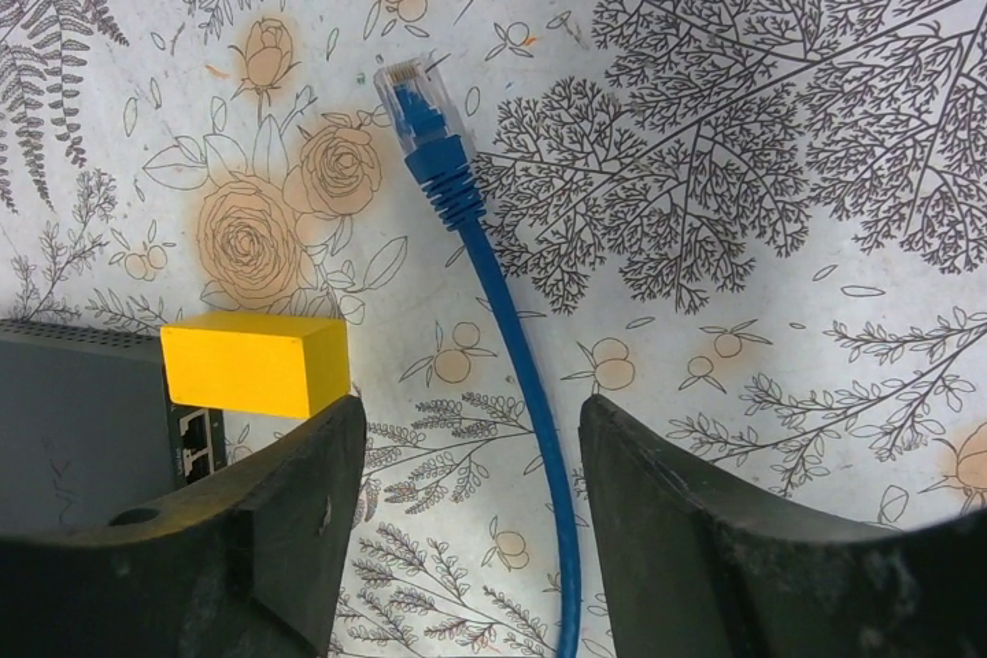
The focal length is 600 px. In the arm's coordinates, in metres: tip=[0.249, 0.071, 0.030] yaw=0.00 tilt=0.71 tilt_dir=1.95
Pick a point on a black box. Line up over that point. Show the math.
Black box: at (78, 444)
Going straight down, the gripper lands at: (500, 377)
Gap right in the picture: about -0.140 m
Gap up in the picture: about -0.028 m
Picture right, in the arm's axes = (cos(yaw), sin(yaw)) = (cos(0.00), sin(0.00)) = (1.000, 0.000)
Picture up, in the arm's axes = (-sin(yaw), cos(yaw)) = (0.000, 1.000)
Move = gap right * picture right + gap up * picture up = -0.140 * (1.000, 0.000) + (-0.028) * (0.000, 1.000) = (-0.140, -0.028) m
Goal = tip + move = (0.249, 0.071) + (-0.140, -0.028) = (0.109, 0.043) m
Length of the move = sqrt((-0.140)^2 + (-0.028)^2) = 0.143 m
Lined up already (within 0.02 m)? 0.143 >= 0.02, so no
